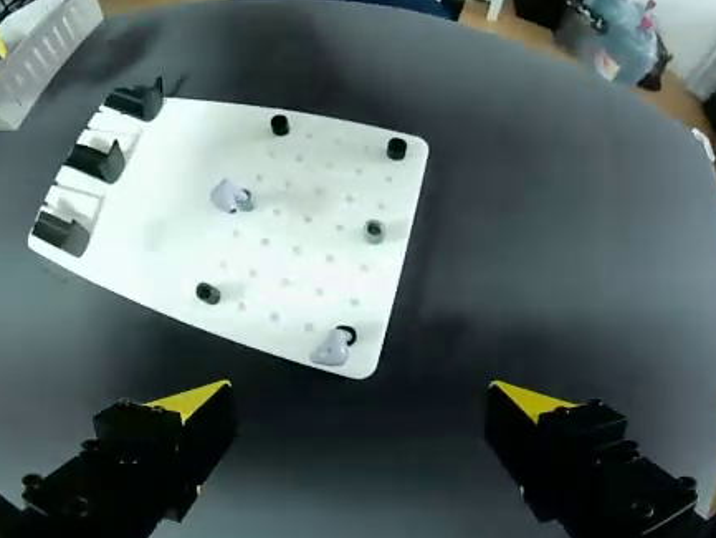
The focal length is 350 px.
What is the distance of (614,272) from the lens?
0.206m

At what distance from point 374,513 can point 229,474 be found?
0.084 metres

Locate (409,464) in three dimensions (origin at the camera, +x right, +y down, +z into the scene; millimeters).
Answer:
(27, 107, 170)

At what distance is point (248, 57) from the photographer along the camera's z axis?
25.9 cm

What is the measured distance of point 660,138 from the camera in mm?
253

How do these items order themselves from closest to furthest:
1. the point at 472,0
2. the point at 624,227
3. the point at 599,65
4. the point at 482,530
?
the point at 482,530 < the point at 624,227 < the point at 599,65 < the point at 472,0

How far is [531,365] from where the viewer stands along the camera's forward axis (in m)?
0.187

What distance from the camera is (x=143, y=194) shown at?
0.683 ft

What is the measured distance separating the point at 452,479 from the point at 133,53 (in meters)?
0.476

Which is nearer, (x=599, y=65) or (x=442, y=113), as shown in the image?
(x=442, y=113)

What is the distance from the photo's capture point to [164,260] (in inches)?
7.67

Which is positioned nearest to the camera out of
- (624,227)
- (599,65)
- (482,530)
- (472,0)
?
(482,530)

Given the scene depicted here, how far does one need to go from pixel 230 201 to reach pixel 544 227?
0.199m

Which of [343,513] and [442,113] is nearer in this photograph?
[343,513]

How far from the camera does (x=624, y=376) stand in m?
0.184

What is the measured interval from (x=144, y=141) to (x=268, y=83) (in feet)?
0.357

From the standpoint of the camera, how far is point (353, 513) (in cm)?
16.0

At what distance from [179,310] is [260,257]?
0.059 meters

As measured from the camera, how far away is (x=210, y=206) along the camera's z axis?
0.206 metres

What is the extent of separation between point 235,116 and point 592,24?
1.861 m

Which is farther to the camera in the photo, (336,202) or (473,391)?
(336,202)

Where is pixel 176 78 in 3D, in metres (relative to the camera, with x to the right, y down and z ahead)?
(-0.167, -0.171, 0.252)

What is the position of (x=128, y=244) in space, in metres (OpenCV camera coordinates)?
(-0.154, -0.016, 0.197)
